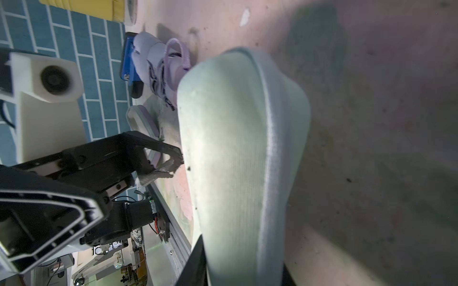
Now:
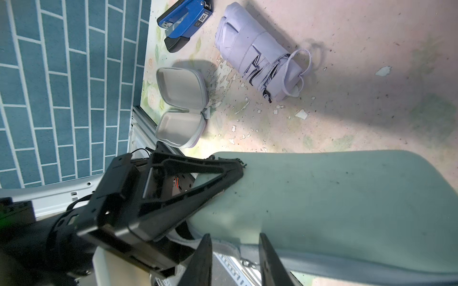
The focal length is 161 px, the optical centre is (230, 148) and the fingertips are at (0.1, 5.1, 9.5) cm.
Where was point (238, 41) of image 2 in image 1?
[141, 61]
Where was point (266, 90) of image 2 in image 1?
[166, 98]
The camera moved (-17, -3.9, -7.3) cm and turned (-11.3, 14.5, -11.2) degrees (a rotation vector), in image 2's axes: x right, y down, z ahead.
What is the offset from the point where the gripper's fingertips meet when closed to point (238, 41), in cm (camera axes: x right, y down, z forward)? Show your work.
Same point in image 1: (141, 61)
Lens distortion: small
Without the rotation = (141, 61) rotated by (11.3, -14.5, 11.2) degrees = (86, -40)
Parallax in x = 86 − 238 = -152 px
Pixels from centre = 86 − 230 = -144 px
Depth = (focal length × move right − pixels from centre × move ahead) / parallax = (161 × (-17) − (-144) × (-7.3)) / (-152) = (-2737 − 1051.2) / (-152) = -3788.2 / (-152) = 24.9 cm
Right of the camera ≈ 1.2 cm
Down from the camera ≈ -15.4 cm
From the fingertips = (right, down, depth) − fingertips = (1.2, -15.4, 24.9) − (0.1, 5.1, 9.5) = (1.1, -20.5, 15.4) cm
Between the fingers? no
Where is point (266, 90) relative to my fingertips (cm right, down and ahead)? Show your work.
Same point in image 1: (166, 98)
Lens distortion: small
Without the rotation = (166, 98) rotated by (11.3, -14.5, 11.2) degrees = (120, 30)
Parallax in x = 120 − 266 = -146 px
Pixels from centre = 120 − 230 = -110 px
Depth = (focal length × move right − pixels from centre × move ahead) / parallax = (161 × (-17) − (-110) × (-7.3)) / (-146) = (-2737 − 803) / (-146) = -3540 / (-146) = 24.2 cm
Right of the camera ≈ 5.3 cm
Down from the camera ≈ -8.1 cm
From the fingertips = (right, down, depth) − fingertips = (5.3, -8.1, 24.2) − (0.1, 5.1, 9.5) = (5.2, -13.2, 14.7) cm
Between the fingers? no
